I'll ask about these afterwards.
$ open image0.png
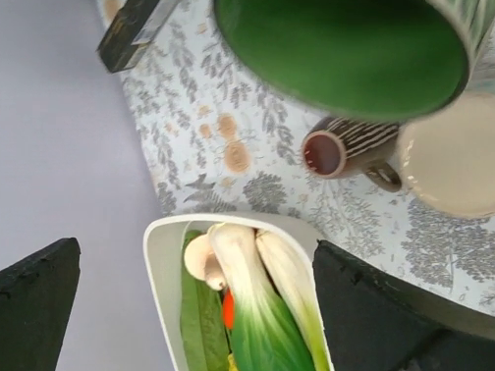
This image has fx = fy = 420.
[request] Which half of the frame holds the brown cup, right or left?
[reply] right
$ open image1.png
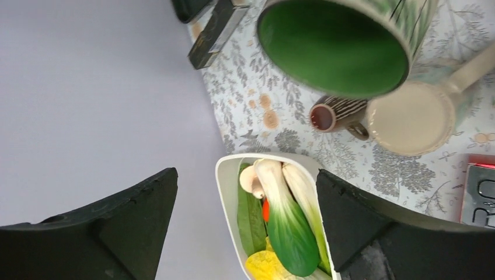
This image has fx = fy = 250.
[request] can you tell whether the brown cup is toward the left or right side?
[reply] right
